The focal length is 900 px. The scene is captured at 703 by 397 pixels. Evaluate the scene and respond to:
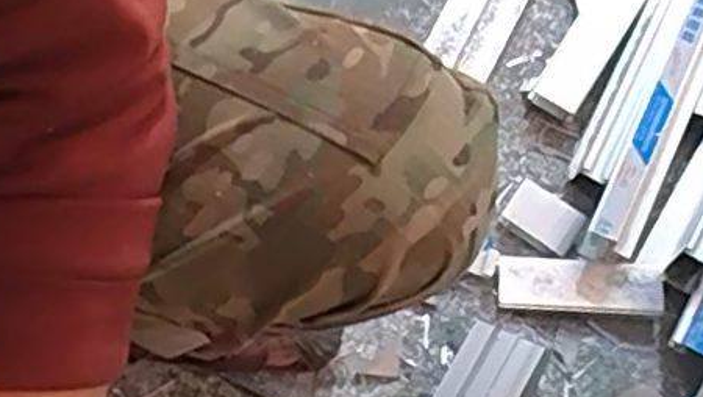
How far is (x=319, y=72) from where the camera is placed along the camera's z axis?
371 millimetres

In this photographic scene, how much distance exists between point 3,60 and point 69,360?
112 mm

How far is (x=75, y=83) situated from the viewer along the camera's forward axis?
0.311 meters

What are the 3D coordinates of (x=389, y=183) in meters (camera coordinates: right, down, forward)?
(0.015, -0.006, 0.358)

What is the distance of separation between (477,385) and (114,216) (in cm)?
45.0

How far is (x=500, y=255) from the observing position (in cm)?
77.0

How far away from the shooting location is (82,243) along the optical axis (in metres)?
0.330

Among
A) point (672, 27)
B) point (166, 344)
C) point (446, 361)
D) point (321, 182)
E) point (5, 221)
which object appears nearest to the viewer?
point (5, 221)

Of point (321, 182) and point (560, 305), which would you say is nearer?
point (321, 182)

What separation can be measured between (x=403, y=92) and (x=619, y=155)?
0.441 m

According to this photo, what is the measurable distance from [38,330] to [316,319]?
12.5 cm

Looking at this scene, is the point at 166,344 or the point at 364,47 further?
the point at 166,344

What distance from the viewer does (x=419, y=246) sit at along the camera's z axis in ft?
1.198

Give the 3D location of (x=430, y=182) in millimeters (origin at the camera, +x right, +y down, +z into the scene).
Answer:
(32, -7, 362)

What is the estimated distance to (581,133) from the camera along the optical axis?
32.67 inches

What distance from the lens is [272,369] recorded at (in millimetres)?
748

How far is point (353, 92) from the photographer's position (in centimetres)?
36.7

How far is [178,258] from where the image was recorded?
0.384 m

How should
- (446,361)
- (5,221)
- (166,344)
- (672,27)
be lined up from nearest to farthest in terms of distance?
(5,221) → (166,344) → (446,361) → (672,27)

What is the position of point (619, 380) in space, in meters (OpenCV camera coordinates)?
(0.228, 0.155, 0.766)

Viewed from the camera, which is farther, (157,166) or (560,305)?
(560,305)

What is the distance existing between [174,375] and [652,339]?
16.05 inches
